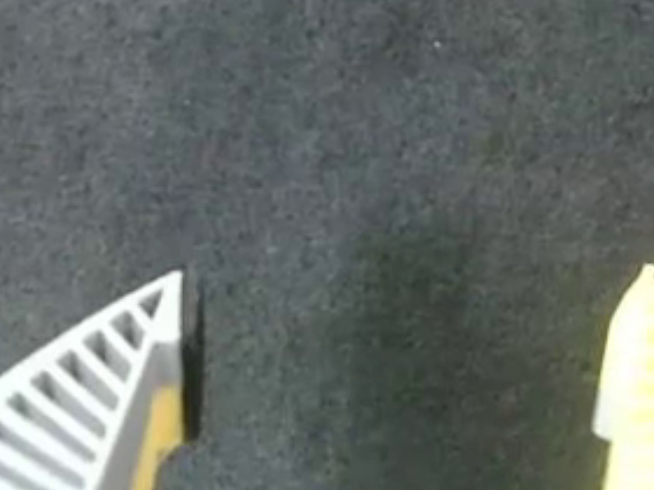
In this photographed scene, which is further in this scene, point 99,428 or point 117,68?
point 117,68

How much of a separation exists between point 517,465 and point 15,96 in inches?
3.71

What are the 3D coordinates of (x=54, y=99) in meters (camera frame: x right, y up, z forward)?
(-0.044, 0.023, 0.166)

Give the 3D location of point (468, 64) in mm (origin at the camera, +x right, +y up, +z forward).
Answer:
(21, 27, 160)

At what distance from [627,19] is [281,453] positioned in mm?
81

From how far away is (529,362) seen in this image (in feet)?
0.507

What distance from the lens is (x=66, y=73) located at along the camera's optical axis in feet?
0.546

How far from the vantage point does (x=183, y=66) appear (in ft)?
0.540

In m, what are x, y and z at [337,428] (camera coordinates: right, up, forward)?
(0.001, -0.026, 0.156)

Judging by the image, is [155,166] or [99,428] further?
[155,166]

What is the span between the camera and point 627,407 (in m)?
0.107

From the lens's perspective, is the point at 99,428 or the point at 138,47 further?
the point at 138,47

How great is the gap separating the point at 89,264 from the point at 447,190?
55 mm

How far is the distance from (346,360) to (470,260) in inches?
0.91

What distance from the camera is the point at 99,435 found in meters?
0.103

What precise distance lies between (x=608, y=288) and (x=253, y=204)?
52 mm

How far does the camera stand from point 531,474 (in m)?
0.153

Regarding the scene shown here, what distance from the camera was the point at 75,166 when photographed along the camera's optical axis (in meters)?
0.164

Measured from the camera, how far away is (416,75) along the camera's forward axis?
0.161 metres

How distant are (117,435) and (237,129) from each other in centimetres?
7.1

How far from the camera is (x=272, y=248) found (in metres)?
0.160
